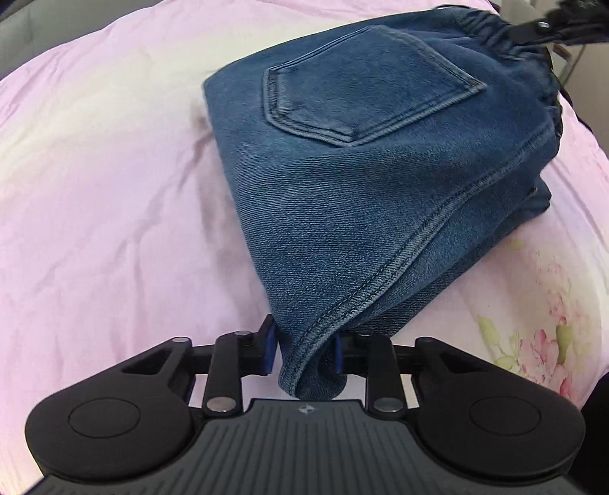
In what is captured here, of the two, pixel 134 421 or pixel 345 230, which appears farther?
pixel 345 230

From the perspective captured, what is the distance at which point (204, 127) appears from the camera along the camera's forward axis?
0.708ft

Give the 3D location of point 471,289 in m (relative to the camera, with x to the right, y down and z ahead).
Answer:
(0.127, 0.023, 0.197)

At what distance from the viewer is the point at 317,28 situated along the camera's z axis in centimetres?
29.3

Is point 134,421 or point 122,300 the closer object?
point 134,421

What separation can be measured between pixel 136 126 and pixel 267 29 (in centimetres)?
22.1

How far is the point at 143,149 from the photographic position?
19.8 centimetres

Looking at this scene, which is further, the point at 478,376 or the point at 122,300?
the point at 122,300

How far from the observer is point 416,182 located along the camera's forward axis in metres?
0.132

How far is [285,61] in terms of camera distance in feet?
0.594

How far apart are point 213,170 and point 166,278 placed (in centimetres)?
8.9

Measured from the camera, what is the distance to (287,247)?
0.416 ft

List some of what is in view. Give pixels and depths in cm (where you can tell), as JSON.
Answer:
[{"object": "pink bedspread", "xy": [95, 190], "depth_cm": 18.1}, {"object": "waistband", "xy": [533, 57]}, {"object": "pants", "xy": [362, 182], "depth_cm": 13.2}]

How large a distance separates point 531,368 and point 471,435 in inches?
8.47

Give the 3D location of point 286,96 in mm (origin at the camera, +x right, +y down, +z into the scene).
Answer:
(-15, -109, 168)

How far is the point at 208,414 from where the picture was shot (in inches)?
2.27

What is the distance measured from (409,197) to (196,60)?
0.285 m

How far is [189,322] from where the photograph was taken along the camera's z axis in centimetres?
16.5
